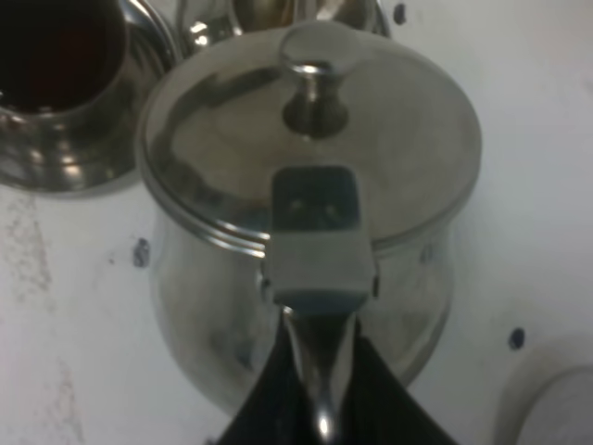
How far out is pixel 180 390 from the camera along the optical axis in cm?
22.3

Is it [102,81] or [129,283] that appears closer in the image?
[102,81]

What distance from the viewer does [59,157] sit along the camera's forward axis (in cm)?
21.4

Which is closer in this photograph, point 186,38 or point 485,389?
point 186,38

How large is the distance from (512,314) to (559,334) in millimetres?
25

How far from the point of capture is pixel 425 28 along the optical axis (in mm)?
278

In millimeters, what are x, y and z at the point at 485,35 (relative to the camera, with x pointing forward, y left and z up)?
(285, -94, 94)

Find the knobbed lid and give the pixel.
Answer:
(309, 82)

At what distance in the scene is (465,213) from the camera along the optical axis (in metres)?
0.266

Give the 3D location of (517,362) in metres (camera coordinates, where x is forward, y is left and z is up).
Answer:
(0.104, -0.040, -0.025)

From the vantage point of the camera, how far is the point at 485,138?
10.84 inches

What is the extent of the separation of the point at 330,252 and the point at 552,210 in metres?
0.220

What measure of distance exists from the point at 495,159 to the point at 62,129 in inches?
7.59

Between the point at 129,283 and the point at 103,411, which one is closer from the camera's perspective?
the point at 103,411

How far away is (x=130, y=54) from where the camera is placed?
22.6 centimetres

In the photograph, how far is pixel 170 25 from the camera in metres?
0.242

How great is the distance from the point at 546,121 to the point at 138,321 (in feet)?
0.709

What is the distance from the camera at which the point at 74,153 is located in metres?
0.215
